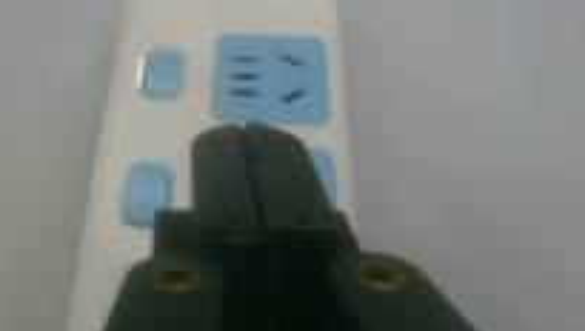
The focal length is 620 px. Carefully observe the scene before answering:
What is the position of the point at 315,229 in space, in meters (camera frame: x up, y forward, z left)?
(-0.008, 0.084, -0.003)

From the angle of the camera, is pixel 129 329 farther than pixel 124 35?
No

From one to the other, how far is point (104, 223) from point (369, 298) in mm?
104

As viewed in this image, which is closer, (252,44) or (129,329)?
(129,329)

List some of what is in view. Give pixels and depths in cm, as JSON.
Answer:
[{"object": "blue switch", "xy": [149, 192], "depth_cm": 16.3}]

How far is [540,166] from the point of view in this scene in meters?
0.221

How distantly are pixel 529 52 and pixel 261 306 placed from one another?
0.198 metres

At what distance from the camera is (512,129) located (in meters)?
0.228

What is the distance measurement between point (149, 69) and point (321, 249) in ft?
0.392

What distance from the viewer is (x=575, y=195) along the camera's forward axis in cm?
21.7

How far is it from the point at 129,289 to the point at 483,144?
0.176 m

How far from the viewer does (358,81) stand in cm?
23.1

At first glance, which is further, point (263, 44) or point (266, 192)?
point (263, 44)

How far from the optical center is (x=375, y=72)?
0.234 metres

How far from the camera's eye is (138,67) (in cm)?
18.6

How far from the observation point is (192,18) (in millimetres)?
199

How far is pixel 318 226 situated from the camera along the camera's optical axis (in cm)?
8.5

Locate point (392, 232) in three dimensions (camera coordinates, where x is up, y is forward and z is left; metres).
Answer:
(-0.020, 0.201, -0.030)
